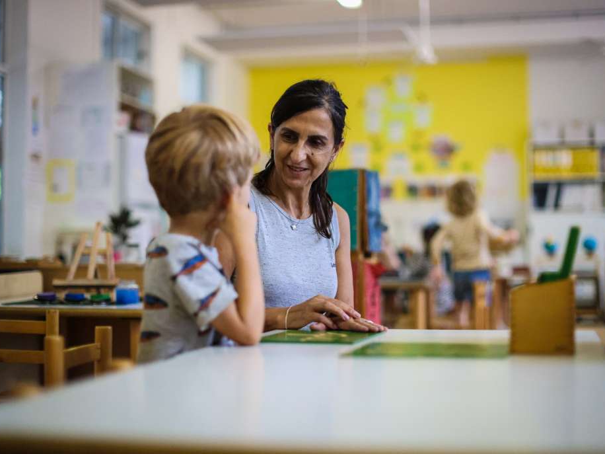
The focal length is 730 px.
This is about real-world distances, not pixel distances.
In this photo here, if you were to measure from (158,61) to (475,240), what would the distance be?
4019 mm

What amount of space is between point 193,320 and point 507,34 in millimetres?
8521

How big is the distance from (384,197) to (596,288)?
3.31m

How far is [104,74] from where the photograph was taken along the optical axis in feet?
20.3

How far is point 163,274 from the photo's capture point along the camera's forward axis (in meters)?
1.28

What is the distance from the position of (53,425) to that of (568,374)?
27.7 inches

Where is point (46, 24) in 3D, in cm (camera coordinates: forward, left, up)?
(607, 213, 168)

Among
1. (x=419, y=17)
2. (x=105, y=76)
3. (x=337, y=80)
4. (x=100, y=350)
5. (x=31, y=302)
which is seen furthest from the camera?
(x=337, y=80)

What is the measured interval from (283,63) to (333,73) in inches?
28.5

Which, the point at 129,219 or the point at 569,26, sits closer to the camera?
the point at 129,219

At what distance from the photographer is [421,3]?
8410mm

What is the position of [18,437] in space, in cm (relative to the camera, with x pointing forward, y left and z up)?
(71, 28, -21)

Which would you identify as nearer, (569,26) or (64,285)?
(64,285)

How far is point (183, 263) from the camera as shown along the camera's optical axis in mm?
1268

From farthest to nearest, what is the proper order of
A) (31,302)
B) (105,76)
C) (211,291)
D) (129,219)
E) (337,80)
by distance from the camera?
1. (337,80)
2. (105,76)
3. (129,219)
4. (31,302)
5. (211,291)

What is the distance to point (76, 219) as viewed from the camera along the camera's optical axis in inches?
243

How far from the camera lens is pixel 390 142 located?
32.8 ft

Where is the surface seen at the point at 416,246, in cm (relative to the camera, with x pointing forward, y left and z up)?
(958, -150, -26)

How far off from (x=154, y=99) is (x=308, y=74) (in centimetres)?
357

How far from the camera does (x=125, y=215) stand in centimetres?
478

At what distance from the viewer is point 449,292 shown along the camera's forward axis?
749 cm

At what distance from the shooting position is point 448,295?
294 inches

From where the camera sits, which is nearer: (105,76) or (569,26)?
(105,76)
